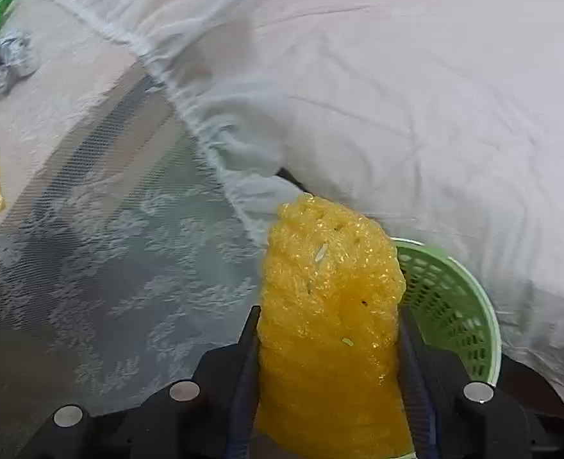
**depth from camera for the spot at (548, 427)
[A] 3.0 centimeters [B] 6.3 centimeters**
[B]

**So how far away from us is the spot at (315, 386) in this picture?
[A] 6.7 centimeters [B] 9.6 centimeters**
[B]

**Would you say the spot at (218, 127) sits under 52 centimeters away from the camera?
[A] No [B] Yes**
[B]

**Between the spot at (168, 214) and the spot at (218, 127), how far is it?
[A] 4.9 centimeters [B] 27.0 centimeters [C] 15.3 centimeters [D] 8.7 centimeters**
[D]

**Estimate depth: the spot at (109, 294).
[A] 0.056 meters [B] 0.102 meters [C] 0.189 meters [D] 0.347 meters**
[D]

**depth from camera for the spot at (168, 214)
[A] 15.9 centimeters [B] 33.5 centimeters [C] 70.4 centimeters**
[B]

